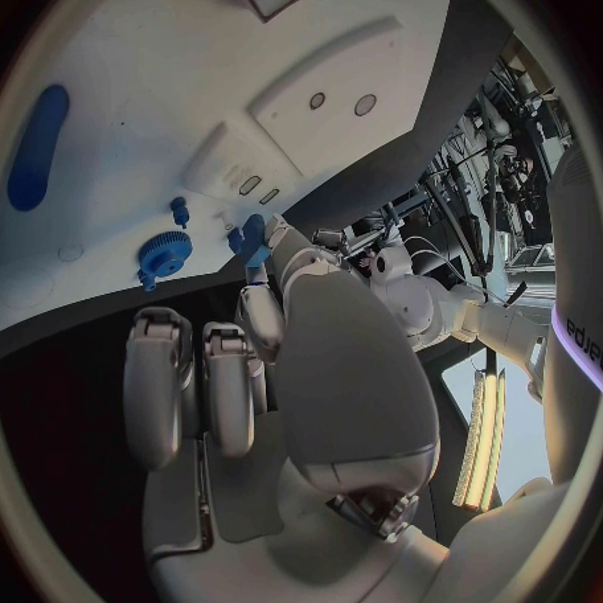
Of the two, the small blue peg at 180,208 and the blue gear at 161,253, the one nearest the camera is the small blue peg.
Of the two, the point at 402,226 and the point at 405,180, the one nearest the camera is the point at 405,180.
Of the two, the point at 175,146 and the point at 208,192, the one nearest the camera is the point at 175,146.
Of the two, the point at 348,164 and the point at 433,374, the one nearest the camera is the point at 348,164.
Straight-line distance, the blue gear at 161,253 to the small blue peg at 180,208: 5.2 centimeters.
The camera sees the point at 311,185 at a depth of 21.4 centimeters.
